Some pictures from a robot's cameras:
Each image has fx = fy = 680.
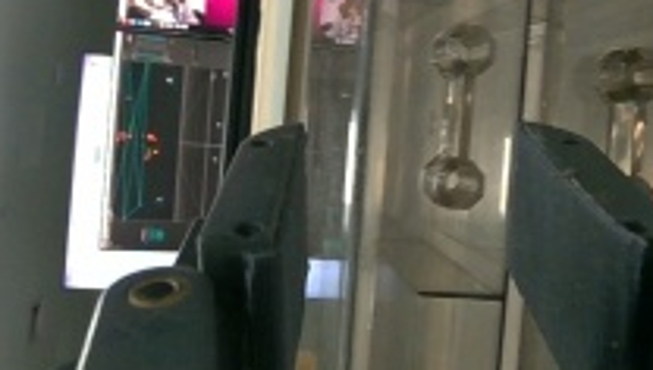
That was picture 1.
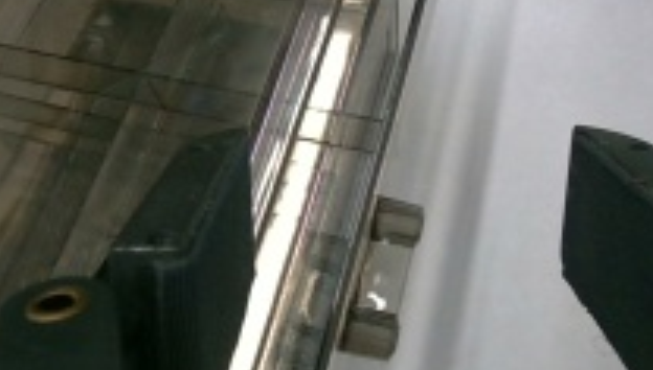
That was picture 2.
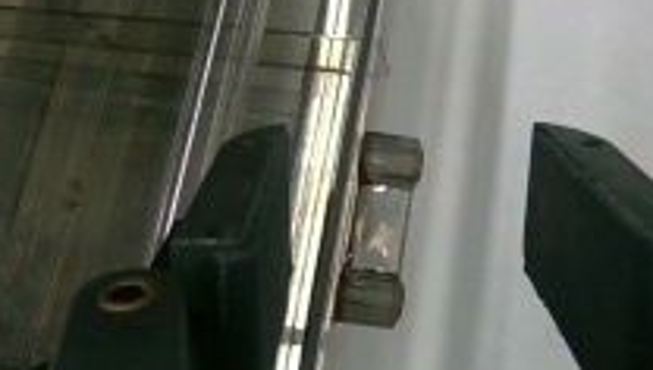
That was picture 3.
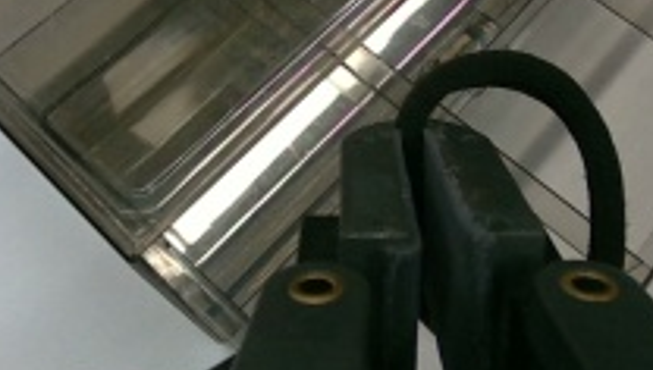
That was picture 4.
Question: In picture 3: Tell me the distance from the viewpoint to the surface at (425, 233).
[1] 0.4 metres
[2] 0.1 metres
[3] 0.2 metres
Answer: 3

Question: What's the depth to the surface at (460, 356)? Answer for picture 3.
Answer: 0.2 metres

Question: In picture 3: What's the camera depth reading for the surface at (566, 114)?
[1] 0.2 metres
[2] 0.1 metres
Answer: 1

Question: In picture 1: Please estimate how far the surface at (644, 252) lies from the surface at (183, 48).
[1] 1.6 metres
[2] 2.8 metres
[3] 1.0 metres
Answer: 1

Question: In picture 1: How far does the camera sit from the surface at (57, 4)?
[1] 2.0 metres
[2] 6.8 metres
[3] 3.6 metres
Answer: 3

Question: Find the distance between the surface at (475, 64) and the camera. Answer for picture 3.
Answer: 0.2 metres

